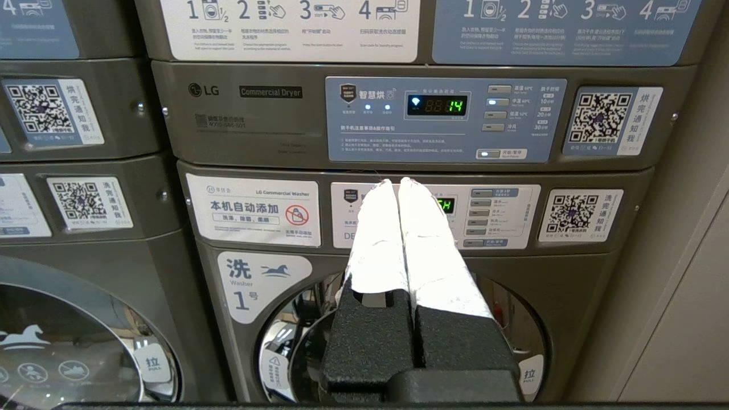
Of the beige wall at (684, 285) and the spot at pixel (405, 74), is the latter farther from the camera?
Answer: No
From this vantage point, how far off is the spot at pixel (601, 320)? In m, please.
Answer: The camera is 0.678 m from the spot at pixel (601, 320).
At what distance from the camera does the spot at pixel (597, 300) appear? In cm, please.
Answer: 60.2 cm or so.
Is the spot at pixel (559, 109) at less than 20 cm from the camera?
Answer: No
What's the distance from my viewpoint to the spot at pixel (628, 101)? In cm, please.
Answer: It's roughly 43.6 cm from the lens.
